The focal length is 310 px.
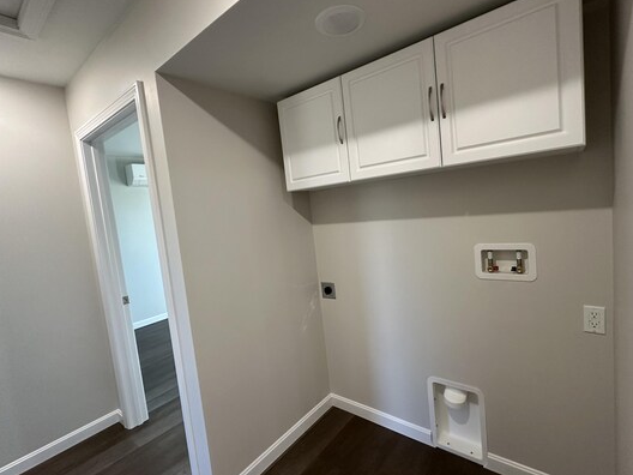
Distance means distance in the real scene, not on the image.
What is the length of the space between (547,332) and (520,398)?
0.38 meters

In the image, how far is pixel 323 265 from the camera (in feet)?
7.12

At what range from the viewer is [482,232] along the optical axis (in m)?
1.44

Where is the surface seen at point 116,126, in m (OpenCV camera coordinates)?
(-1.16, -0.65, 1.87)

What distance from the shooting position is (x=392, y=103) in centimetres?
138

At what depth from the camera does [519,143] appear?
1.08 m

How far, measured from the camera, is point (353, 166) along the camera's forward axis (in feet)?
5.13

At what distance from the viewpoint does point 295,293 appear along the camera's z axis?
2.05 m

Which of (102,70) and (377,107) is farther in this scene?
(102,70)

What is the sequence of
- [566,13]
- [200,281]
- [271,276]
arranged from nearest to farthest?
[566,13], [200,281], [271,276]

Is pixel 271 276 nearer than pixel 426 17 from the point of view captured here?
No

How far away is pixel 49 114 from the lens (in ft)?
7.05

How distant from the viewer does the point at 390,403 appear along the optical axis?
6.45 ft

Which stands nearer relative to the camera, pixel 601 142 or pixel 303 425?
pixel 601 142

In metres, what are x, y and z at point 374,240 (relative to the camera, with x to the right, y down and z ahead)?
(0.36, 0.02, 1.85)

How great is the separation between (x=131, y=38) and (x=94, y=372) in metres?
2.21

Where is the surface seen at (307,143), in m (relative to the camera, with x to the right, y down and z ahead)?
(-0.04, -0.53, 1.74)

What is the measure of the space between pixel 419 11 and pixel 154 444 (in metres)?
2.89

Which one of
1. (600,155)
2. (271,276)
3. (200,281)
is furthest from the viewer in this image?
(271,276)

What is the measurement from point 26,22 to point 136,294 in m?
3.79

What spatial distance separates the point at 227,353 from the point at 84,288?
1.36 meters

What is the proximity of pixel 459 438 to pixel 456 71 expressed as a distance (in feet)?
6.25

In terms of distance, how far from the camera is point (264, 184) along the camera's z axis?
6.20 ft
